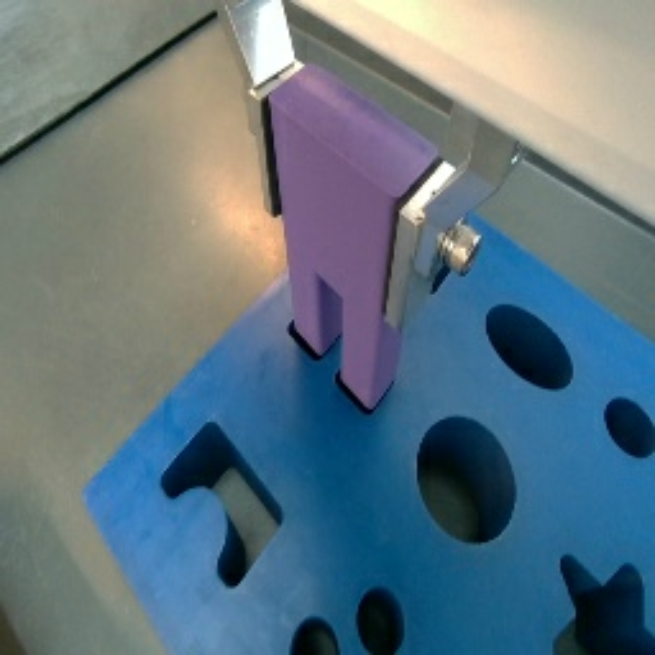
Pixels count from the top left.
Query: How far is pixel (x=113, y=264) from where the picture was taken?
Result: The depth is 290mm.
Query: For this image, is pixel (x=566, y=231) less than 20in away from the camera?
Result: yes
